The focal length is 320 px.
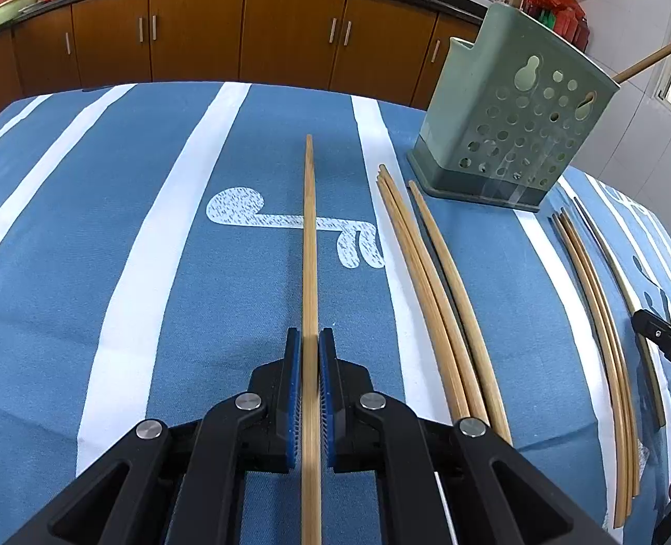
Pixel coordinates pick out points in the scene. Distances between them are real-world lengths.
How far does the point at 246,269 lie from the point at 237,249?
1.3 cm

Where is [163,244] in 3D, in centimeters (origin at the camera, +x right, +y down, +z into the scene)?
(-8.6, -1.4, 14.5)

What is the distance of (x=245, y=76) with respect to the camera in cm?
108.2

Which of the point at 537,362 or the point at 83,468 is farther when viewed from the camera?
the point at 537,362

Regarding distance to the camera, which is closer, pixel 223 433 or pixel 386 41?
pixel 223 433

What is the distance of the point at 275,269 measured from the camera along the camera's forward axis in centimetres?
15.1

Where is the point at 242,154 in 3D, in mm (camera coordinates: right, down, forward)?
(-62, -80, 201)

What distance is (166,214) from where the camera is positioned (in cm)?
15.6

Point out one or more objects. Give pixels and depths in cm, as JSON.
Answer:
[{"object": "striped desk", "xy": [50, 259], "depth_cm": 12.0}]

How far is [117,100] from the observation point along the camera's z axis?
224 mm

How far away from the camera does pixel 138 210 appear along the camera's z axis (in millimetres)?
154

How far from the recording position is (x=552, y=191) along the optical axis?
0.941 feet

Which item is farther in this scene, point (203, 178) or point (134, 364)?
point (203, 178)

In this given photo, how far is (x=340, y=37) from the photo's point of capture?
1002 mm

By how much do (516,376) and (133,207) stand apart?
8.98 inches

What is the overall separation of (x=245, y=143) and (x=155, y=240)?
0.10 m

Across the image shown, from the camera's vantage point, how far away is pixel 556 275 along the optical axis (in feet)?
0.65

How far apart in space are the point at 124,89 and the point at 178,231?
0.762 ft
